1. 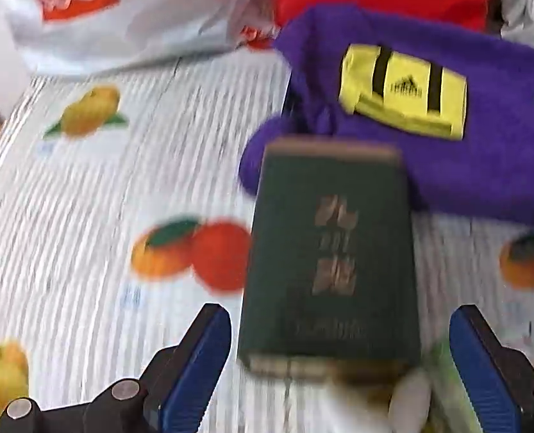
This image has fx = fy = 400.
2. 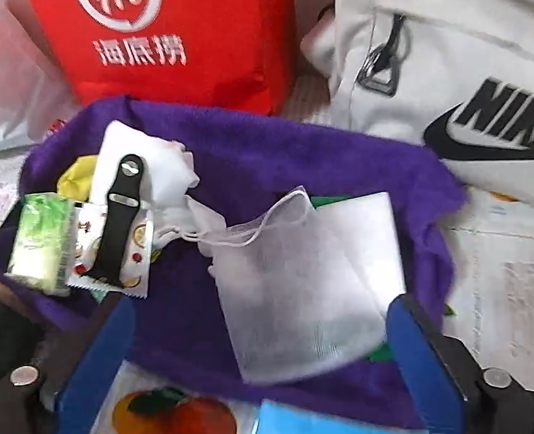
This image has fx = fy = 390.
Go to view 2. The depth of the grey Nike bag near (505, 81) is 22.5 cm.
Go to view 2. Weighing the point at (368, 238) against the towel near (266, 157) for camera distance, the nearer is the point at (368, 238).
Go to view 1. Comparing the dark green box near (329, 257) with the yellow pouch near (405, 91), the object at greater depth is the yellow pouch.
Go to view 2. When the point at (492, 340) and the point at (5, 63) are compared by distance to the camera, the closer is the point at (492, 340).
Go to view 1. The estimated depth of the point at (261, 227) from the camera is 18.6 cm.
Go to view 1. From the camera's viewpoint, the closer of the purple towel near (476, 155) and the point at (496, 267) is the point at (496, 267).
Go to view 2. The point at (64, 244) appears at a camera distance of 25.5 cm.
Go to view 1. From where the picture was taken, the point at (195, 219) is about 26.2 cm away.
